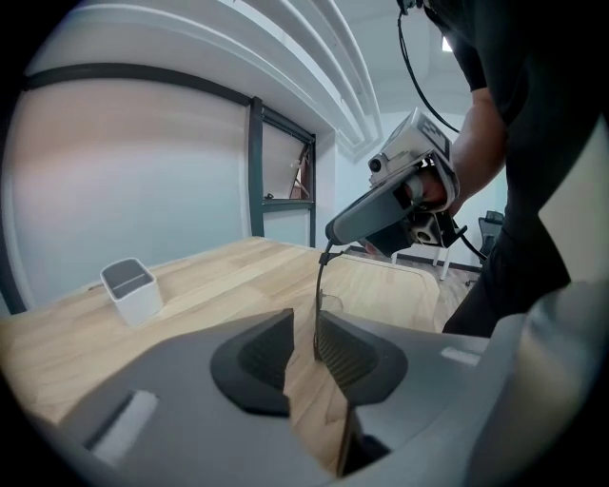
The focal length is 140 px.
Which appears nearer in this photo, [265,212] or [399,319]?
[399,319]

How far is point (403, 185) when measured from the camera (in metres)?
0.11

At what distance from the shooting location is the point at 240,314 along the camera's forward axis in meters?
0.23

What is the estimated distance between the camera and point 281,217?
1.48 metres

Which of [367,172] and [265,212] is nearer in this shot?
[265,212]

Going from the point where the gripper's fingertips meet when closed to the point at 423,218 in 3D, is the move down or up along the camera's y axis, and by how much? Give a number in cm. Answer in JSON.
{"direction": "up", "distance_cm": 8.1}

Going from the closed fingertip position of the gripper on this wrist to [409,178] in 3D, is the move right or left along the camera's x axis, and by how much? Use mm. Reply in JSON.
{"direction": "right", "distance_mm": 90}

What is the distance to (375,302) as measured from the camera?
254mm

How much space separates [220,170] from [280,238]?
0.88 m

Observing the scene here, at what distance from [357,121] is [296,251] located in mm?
2169

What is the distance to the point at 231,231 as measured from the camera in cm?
104.6

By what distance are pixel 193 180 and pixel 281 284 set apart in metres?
0.92

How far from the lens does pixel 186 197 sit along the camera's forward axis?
72.6cm

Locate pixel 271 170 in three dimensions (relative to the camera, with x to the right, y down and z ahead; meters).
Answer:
(-0.353, -0.771, 1.439)

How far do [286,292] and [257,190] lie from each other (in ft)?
3.29

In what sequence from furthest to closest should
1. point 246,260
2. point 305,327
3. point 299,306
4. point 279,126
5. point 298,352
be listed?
point 279,126 → point 246,260 → point 299,306 → point 305,327 → point 298,352

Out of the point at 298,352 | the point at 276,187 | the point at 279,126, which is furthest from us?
the point at 276,187

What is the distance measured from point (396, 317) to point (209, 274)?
0.45 metres

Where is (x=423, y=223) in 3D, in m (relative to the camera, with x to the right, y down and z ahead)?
(0.138, -0.021, 0.136)

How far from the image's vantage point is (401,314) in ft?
0.70

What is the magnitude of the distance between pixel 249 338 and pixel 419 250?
9.773 ft

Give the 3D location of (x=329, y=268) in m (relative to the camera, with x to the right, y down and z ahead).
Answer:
(0.074, 0.079, 0.406)

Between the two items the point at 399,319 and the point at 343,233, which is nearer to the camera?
the point at 343,233

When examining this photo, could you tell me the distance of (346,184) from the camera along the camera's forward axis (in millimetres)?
2135

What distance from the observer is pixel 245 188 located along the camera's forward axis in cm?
107.4

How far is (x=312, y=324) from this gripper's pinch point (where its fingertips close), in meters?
0.13

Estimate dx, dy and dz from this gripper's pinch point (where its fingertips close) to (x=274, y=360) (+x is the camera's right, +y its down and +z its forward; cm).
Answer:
(-2.8, 2.9, -2.9)
